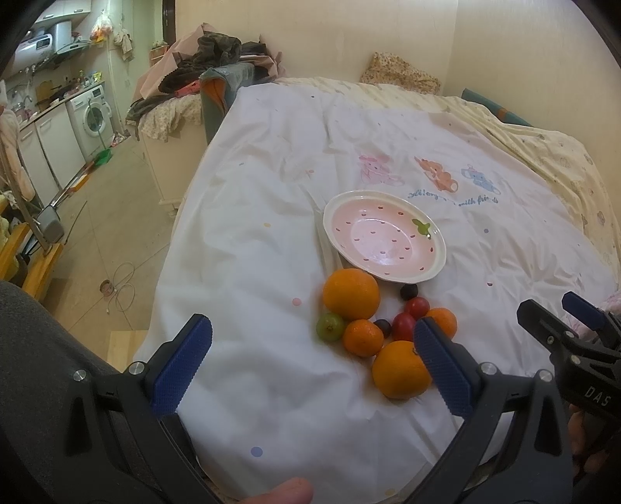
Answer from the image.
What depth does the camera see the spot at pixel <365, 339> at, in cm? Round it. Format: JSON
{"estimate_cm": 22}

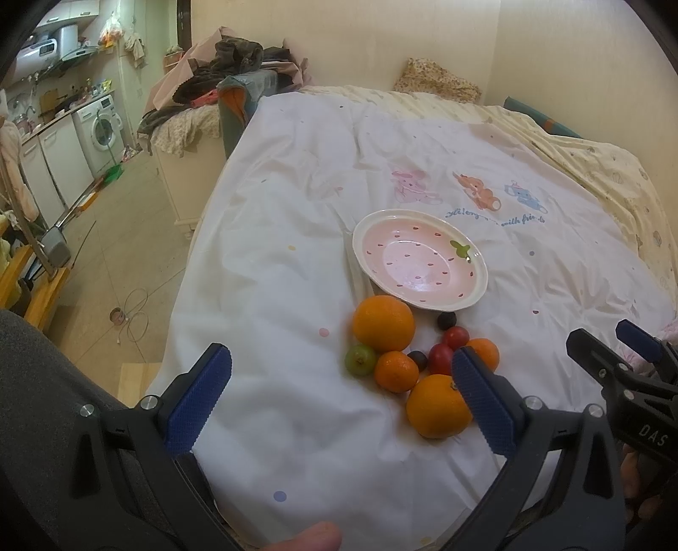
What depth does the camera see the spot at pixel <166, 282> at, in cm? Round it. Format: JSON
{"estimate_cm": 87}

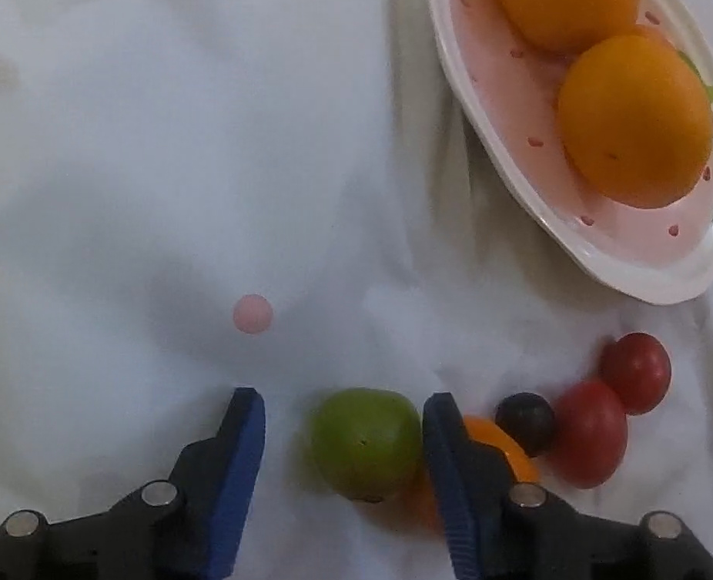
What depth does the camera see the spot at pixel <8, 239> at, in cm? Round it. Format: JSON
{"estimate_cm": 9}

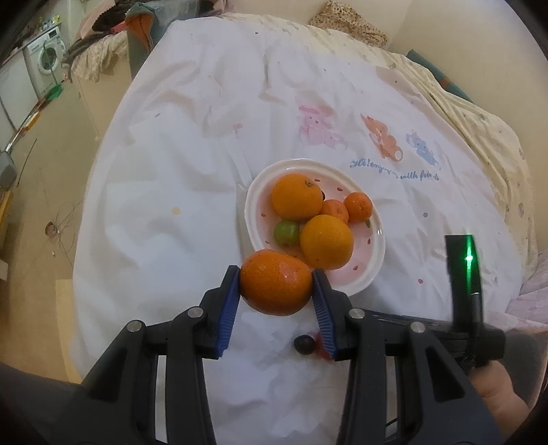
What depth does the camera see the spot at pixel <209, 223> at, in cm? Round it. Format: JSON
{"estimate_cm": 23}

